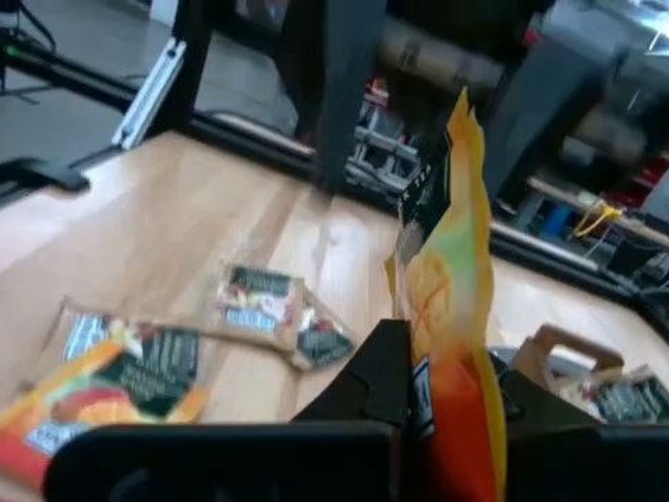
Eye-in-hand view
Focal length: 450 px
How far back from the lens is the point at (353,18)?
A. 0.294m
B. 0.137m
B
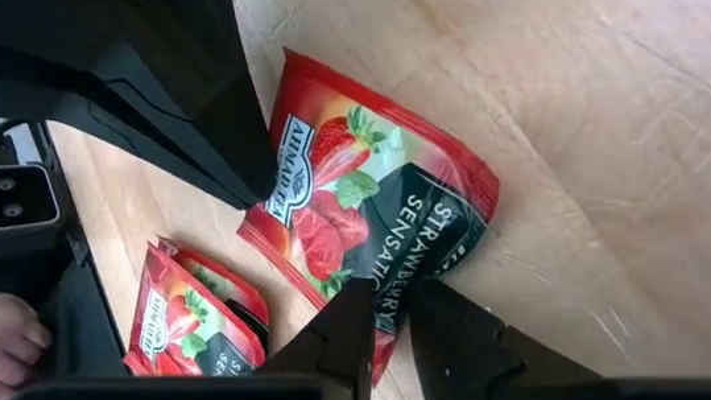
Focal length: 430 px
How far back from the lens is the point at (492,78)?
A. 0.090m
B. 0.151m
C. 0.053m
A
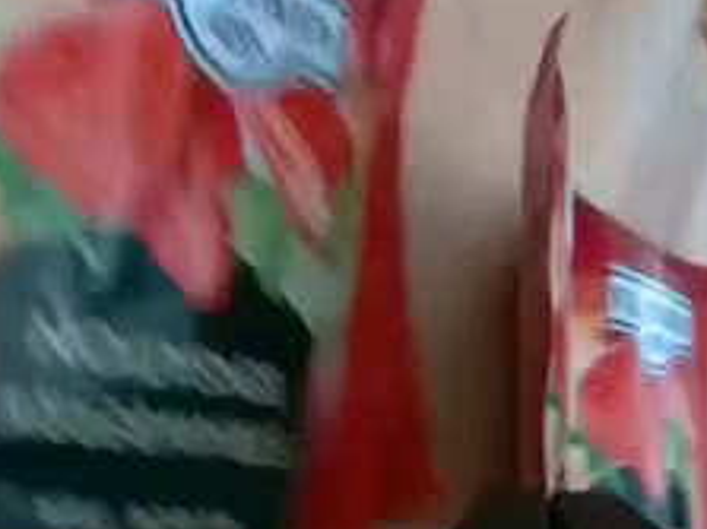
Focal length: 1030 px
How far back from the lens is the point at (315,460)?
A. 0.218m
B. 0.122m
B
